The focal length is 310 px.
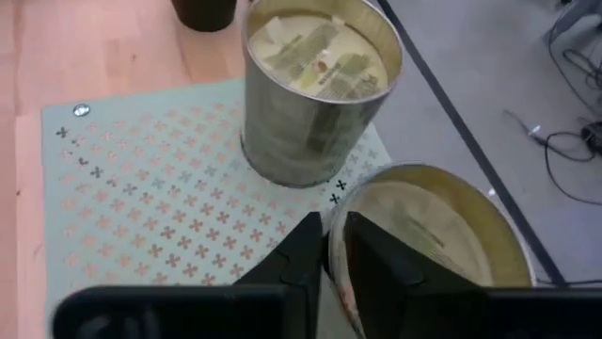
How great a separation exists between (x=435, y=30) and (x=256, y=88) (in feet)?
6.28

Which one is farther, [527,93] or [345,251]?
[527,93]

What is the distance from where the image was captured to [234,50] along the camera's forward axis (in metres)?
0.40

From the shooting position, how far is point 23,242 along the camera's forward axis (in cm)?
26.7

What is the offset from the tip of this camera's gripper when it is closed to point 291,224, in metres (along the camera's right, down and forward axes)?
(-0.017, 0.011, 0.066)

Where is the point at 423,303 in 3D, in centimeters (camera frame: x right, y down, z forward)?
(2.1, 2.2, 5.2)

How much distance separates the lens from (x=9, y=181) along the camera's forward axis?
0.29 m

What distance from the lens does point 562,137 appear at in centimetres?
149.8

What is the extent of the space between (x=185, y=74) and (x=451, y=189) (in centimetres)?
34.4

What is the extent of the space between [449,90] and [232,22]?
137.4cm

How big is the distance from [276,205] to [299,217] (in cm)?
1.5

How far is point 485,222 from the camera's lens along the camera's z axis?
0.406ft

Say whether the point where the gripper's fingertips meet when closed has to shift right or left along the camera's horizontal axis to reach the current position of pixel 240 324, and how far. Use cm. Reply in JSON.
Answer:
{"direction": "left", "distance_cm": 1.8}

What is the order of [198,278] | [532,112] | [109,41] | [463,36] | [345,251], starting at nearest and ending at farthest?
[345,251], [198,278], [109,41], [532,112], [463,36]

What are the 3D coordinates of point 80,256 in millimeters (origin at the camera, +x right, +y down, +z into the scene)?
(-110, 42, 150)

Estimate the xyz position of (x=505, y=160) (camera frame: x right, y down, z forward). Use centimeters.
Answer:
(92.1, -5.4, 137.1)

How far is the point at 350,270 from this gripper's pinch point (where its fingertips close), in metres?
0.02

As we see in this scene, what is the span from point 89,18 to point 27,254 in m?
0.29

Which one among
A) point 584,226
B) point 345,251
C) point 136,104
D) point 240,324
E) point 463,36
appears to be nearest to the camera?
point 240,324

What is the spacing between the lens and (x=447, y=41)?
1675 millimetres

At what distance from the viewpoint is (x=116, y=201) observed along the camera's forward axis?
0.16 meters

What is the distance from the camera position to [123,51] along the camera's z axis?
0.37m

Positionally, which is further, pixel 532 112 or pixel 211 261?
pixel 532 112

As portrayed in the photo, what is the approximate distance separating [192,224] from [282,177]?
0.06 metres

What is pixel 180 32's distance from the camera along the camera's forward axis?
0.40 meters

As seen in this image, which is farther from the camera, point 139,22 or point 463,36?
point 463,36

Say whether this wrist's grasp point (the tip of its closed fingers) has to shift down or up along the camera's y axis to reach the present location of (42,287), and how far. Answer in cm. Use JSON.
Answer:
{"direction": "down", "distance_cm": 7.9}
